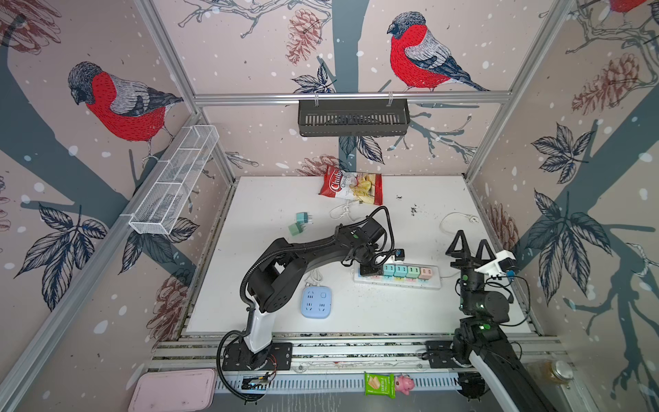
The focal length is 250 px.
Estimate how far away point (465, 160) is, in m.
1.209
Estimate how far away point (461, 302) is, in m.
0.661
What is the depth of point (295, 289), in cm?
52.3
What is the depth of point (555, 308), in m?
0.771
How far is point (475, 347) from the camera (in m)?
0.613
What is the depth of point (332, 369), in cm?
73.0
